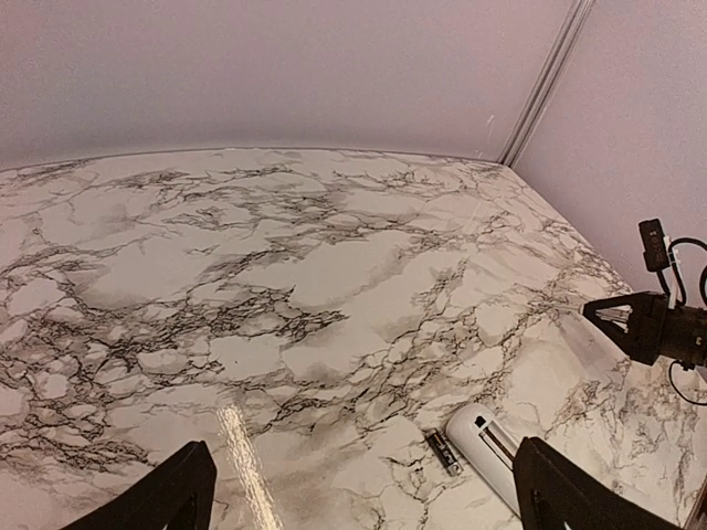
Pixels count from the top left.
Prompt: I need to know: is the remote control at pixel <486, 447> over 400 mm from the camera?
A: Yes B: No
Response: B: No

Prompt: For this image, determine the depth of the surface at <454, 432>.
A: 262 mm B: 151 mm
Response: A: 262 mm

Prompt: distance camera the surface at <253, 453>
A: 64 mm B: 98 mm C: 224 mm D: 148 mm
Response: C: 224 mm

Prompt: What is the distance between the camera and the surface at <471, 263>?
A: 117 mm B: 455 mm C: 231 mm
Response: B: 455 mm

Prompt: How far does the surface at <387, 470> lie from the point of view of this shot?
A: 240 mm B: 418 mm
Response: A: 240 mm

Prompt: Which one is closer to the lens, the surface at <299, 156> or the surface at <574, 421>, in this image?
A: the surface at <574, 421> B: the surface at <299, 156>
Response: A: the surface at <574, 421>

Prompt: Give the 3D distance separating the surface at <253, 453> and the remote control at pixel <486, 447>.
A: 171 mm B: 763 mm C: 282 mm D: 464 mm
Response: A: 171 mm

